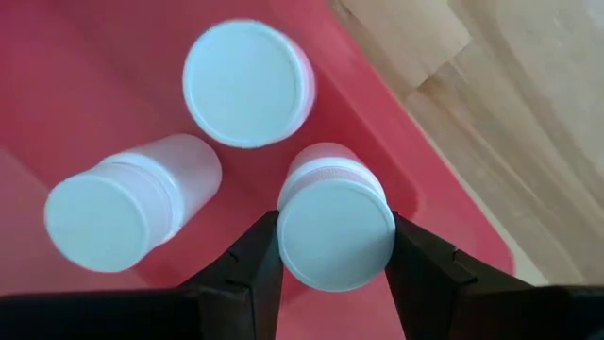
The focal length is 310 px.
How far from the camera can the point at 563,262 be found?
6.66 inches

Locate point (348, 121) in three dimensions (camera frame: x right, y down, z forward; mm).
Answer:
(22, -25, 158)

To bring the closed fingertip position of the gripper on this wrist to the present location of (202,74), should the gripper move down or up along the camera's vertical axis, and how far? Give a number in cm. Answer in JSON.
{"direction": "up", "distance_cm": 4.6}

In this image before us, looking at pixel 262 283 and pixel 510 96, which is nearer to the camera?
pixel 262 283

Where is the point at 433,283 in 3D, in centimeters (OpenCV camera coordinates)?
(2.8, 2.5, 6.7)

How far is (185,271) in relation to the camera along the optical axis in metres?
0.187

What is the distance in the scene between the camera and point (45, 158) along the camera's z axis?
0.578 feet

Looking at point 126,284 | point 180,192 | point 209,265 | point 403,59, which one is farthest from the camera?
point 126,284

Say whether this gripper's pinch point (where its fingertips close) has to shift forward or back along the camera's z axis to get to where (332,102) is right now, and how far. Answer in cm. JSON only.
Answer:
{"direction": "forward", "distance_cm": 4.7}

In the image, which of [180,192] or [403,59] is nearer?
[180,192]

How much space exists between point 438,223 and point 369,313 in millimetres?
69

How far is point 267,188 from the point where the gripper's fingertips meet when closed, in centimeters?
7.0

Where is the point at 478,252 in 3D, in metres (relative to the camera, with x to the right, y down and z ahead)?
(0.097, 0.047, 0.171)

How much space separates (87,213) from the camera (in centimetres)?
9.9

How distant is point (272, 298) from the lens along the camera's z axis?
80 millimetres

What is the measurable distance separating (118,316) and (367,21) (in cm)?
15.2

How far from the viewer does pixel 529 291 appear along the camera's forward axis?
0.138ft

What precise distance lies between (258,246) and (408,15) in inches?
5.12

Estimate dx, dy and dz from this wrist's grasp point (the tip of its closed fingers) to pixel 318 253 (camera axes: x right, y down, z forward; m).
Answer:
(-0.007, 0.006, -0.020)

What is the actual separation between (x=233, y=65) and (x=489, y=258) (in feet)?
0.558

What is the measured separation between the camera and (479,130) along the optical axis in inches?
6.12

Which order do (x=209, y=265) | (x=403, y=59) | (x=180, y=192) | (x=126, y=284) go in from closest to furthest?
(x=209, y=265) → (x=180, y=192) → (x=403, y=59) → (x=126, y=284)

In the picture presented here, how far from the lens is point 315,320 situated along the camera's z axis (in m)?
0.188

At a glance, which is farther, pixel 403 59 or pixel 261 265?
pixel 403 59

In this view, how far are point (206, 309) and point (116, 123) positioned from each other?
0.164 meters

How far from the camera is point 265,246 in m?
0.078

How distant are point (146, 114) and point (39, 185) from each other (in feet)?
0.276
